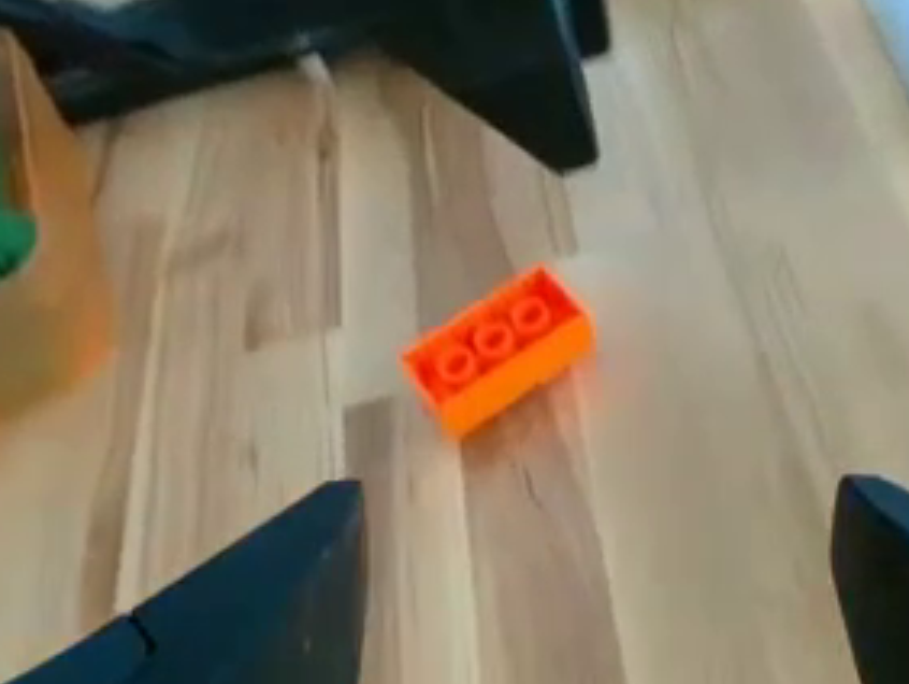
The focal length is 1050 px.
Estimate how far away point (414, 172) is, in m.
0.472
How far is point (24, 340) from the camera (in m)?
0.414
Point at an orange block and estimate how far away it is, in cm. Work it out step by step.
Pixel: (504, 350)
Opposite edges: (423, 399), (575, 302)
Apparent size = √((575 − 423)² + (399 − 302)²) = 180 px
Physical size ≈ 6.5 cm
Distance = focal length × physical size / apparent size = 1050 × 6.5 / 180 = 37.9 cm
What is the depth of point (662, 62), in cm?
47.6
